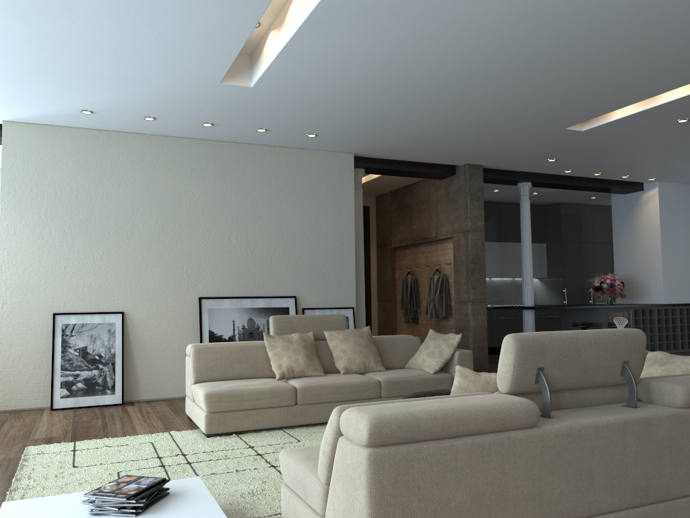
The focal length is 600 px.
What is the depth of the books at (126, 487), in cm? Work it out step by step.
Edge pixels: (84, 496), (167, 480)
Actual size ≈ 38.5 cm
Size in pixels = √((167 − 84)² + (496 − 480)²) = 85 px
Distance = focal length × actual size ÷ size in pixels = 600 × 38.5 ÷ 85 = 271.8 cm
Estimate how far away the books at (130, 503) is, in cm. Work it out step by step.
Edge pixels: (82, 502), (169, 488)
Actual size ≈ 40.3 cm
Size in pixels = √((169 − 82)² + (502 − 488)²) = 88 px
Distance = focal length × actual size ÷ size in pixels = 600 × 40.3 ÷ 88 = 274.8 cm
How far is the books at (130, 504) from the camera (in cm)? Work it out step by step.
Edge pixels: (83, 502), (169, 488)
Actual size ≈ 39.7 cm
Size in pixels = √((169 − 83)² + (502 − 488)²) = 87 px
Distance = focal length × actual size ÷ size in pixels = 600 × 39.7 ÷ 87 = 273.8 cm
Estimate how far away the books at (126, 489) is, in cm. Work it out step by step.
Edge pixels: (90, 490), (163, 485)
Actual size ≈ 33.4 cm
Size in pixels = √((163 − 90)² + (490 − 485)²) = 73 px
Distance = focal length × actual size ÷ size in pixels = 600 × 33.4 ÷ 73 = 274.5 cm
